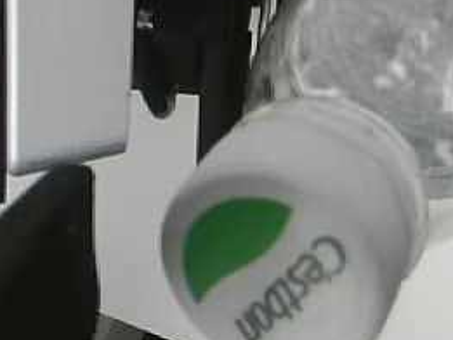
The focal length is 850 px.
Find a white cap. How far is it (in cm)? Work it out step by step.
Location: (294, 235)
Edge pixels: (191, 177), (397, 283)
Apparent span = √((397 − 191)² + (283 − 177)²) = 232 px
True span ≈ 2.9 cm
Distance from the camera = focal length × true span / apparent span = 850 × 2.9 / 232 = 10.6 cm
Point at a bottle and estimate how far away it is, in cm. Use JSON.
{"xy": [405, 70], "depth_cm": 14.5}
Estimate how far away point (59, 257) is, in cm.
10.4
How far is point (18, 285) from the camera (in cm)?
9.1
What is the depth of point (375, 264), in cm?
10.2
